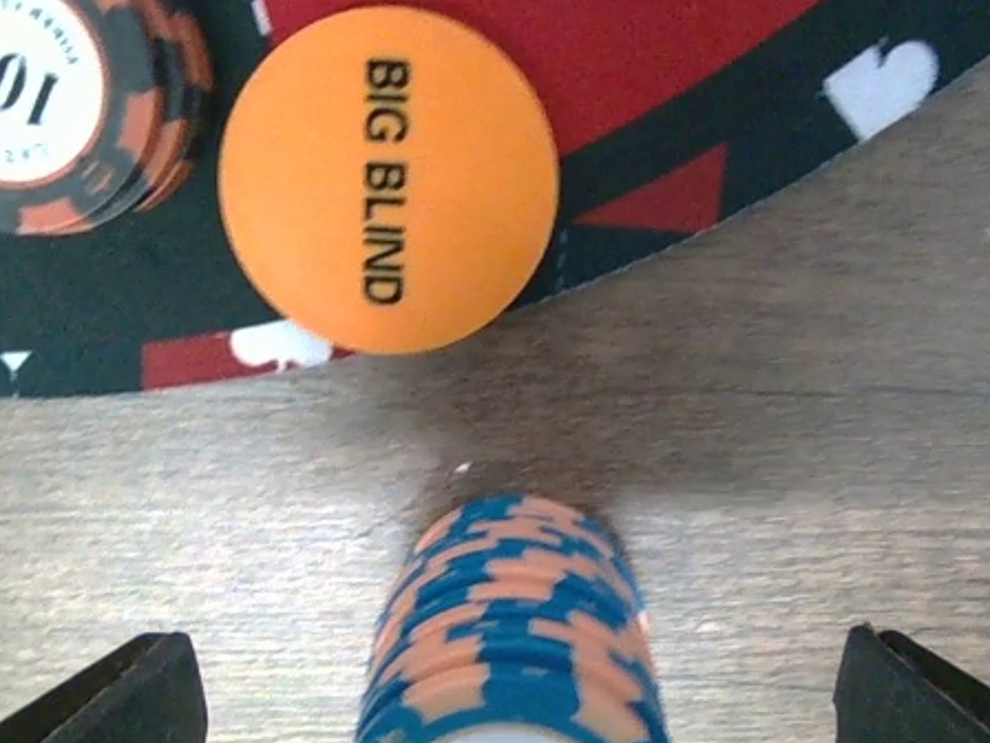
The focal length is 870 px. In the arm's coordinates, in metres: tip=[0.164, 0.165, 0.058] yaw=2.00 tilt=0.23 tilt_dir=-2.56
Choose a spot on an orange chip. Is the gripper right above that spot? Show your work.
Orange chip: pixel (387, 162)
Spot straight below the gripper: (518, 683)
Gap right in the picture ≈ -0.020 m
Gap up in the picture ≈ 0.057 m
Picture right, in the arm's axes = (cos(yaw), sin(yaw)) = (cos(2.00), sin(2.00)) = (-0.416, 0.909)
Picture up, in the arm's axes = (-sin(yaw), cos(yaw)) = (-0.909, -0.416)
Move = gap right · picture right + gap up · picture up = -0.020 · (-0.416, 0.909) + 0.057 · (-0.909, -0.416) = (-0.043, -0.042) m
Target = tip + move = (0.164, 0.165) + (-0.043, -0.042) = (0.121, 0.123) m
Length of the move = √((-0.043)² + (-0.042)²) = 0.060 m
Lined up (within 0.02 m)? 0.060 ≥ 0.02, so no
